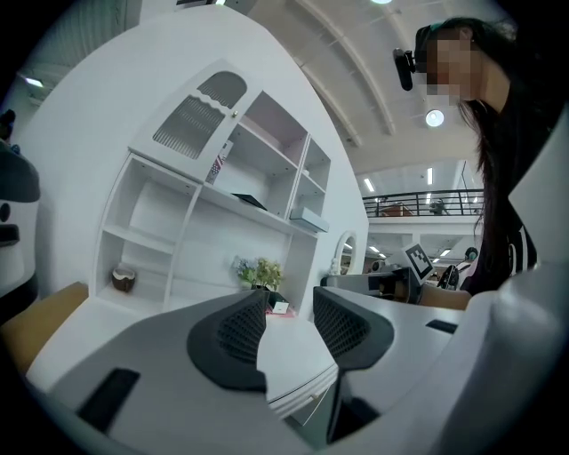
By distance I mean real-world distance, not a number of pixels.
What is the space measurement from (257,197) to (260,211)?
27.9 centimetres

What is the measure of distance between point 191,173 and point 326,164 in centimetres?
95.1

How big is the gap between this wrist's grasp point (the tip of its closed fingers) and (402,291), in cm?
16.8

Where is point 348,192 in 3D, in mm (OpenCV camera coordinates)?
(890, -485, 1814)

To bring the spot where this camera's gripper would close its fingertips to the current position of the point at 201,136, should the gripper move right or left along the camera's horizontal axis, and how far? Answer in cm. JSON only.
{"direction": "left", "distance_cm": 32.6}

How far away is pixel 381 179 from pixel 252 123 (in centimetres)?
675.6

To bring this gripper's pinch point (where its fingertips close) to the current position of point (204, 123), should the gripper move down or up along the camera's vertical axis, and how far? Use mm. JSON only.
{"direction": "up", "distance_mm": 450}

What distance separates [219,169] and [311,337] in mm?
893

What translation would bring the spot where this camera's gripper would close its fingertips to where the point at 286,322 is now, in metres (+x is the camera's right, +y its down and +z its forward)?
(-0.007, 0.477, 0.536)

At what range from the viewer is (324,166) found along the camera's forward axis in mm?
1018

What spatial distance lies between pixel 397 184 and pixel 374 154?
5.635 feet

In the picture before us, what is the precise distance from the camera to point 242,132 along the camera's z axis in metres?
0.55

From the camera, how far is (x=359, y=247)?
208.1 centimetres

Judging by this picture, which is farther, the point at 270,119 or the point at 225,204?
the point at 270,119

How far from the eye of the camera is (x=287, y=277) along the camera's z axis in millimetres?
921

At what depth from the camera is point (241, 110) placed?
0.48m

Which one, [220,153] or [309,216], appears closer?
[220,153]

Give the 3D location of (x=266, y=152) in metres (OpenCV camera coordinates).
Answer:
(-0.108, -0.393, 0.660)

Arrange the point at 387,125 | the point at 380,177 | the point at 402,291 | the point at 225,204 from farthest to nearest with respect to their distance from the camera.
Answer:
the point at 380,177
the point at 387,125
the point at 225,204
the point at 402,291

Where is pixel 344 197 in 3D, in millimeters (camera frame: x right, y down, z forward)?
(787, -383, 1719)

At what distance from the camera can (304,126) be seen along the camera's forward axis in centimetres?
77.9

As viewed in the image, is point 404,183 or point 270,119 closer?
point 270,119

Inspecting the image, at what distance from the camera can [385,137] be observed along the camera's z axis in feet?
13.69

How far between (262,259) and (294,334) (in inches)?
18.66

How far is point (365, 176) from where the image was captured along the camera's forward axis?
18.155 ft

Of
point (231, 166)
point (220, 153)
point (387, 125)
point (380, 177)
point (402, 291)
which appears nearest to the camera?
point (402, 291)

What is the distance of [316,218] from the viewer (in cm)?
70.3
